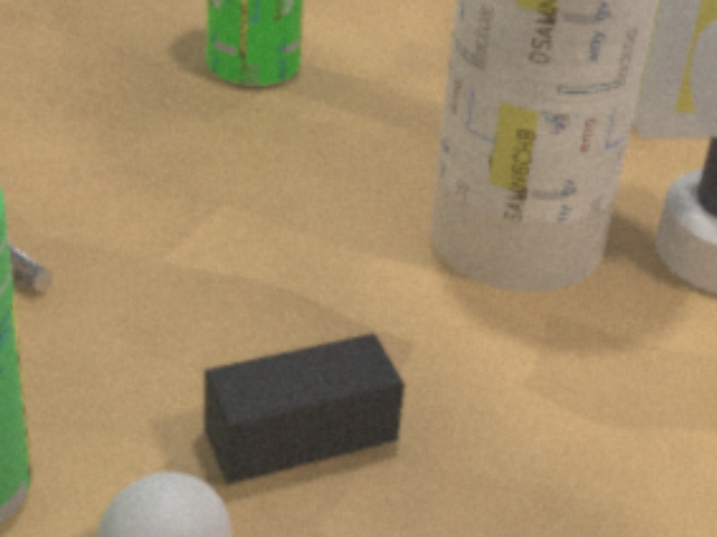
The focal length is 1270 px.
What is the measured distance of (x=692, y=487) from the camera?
0.501 metres

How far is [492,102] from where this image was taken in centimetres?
54.2

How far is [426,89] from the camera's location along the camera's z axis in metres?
0.738

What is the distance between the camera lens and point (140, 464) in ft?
1.639

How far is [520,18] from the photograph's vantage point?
51.2 centimetres

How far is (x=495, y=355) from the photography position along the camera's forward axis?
55.7 centimetres

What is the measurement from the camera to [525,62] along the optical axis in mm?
522

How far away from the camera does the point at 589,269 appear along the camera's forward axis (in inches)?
23.75
